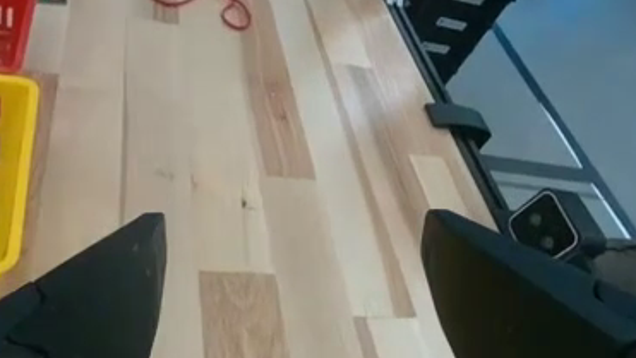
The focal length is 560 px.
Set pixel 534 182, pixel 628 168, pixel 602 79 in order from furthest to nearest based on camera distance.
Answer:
pixel 602 79 → pixel 628 168 → pixel 534 182

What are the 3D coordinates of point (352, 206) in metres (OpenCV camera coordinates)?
(0.022, 0.018, 0.388)

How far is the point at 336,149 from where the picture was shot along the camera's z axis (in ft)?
1.372

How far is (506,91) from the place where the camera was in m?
2.347

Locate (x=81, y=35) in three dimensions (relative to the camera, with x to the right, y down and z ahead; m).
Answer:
(-0.176, -0.107, 0.389)

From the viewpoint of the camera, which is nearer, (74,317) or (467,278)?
(74,317)

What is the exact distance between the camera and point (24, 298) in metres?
0.067

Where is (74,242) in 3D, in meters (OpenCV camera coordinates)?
(-0.131, 0.034, 0.288)

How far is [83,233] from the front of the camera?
0.293 meters

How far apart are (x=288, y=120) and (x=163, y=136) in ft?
0.331

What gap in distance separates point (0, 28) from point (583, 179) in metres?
2.134

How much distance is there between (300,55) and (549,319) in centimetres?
42.4

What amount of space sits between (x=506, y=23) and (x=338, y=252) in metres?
2.714

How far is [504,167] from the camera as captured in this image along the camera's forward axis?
199.8 centimetres

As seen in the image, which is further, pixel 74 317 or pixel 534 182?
pixel 534 182

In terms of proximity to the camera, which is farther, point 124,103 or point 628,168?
point 628,168

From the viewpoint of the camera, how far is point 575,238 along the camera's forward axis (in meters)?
0.375

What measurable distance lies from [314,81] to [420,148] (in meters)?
0.102

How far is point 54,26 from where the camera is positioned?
383 millimetres

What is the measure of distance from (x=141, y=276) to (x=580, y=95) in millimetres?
2766

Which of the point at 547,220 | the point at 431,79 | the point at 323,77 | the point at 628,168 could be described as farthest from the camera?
the point at 628,168

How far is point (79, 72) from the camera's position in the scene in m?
0.365

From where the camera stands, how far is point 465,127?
19.31 inches
